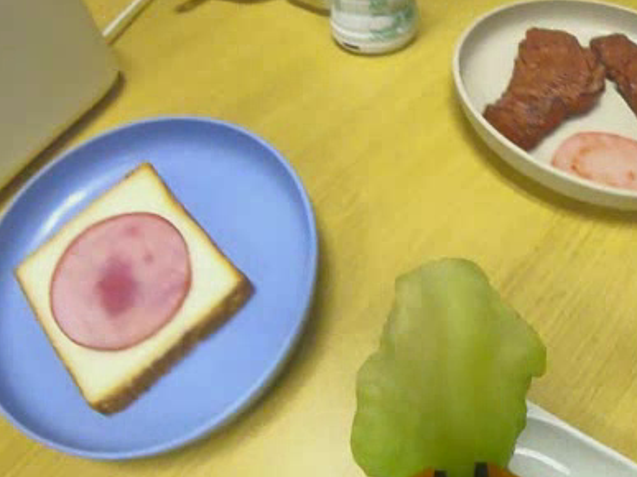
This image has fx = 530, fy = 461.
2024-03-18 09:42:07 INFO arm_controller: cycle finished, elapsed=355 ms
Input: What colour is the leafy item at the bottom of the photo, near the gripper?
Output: Light green
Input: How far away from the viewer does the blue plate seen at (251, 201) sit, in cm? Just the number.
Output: 28.8
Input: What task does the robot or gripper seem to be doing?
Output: It seems to be making a sandwich by adding ingredients to a slice of bread.
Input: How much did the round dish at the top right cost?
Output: Can't tell from the photo
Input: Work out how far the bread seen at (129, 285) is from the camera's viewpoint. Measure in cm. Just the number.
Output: 25.4
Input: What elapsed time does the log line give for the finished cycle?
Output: 355 ms
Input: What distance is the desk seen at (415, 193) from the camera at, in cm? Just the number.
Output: 28.9
